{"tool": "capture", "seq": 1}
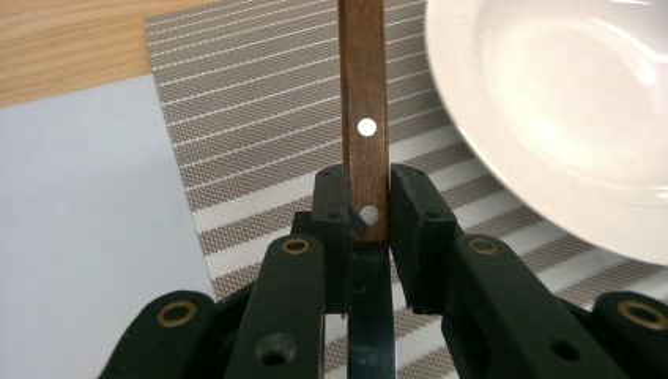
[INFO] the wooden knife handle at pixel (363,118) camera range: 4.1 inches
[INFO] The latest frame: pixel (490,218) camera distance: 7.1 inches
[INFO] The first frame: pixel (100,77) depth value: 8.3 inches
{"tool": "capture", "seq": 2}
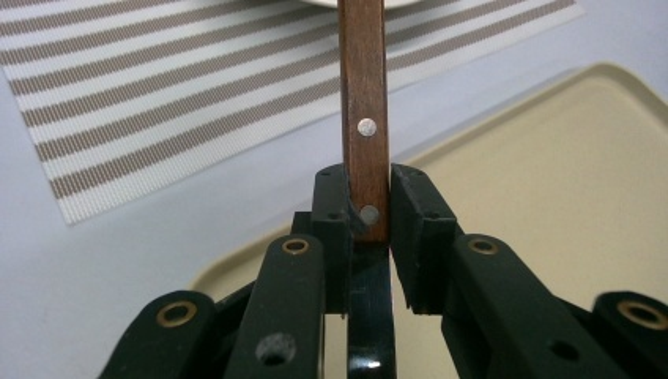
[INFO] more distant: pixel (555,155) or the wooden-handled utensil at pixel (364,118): Pixel (555,155)
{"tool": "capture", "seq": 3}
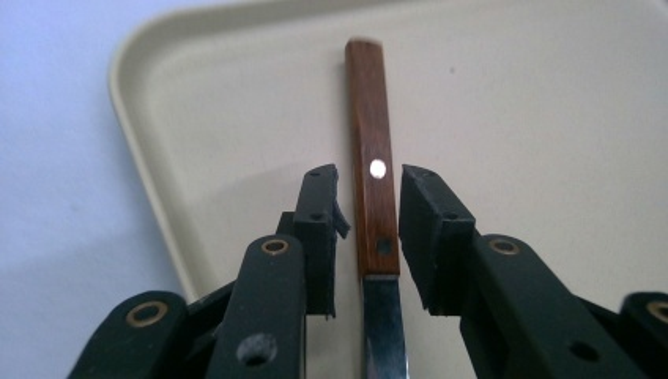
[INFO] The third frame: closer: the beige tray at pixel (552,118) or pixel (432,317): Pixel (432,317)
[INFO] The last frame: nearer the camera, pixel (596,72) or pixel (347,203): Pixel (347,203)
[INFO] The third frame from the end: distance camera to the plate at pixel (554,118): 7.8 inches
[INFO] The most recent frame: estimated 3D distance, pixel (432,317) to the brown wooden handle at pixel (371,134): 2.7 inches
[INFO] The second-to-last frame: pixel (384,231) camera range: 4.0 inches
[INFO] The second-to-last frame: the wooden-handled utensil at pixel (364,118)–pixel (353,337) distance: 2.4 inches
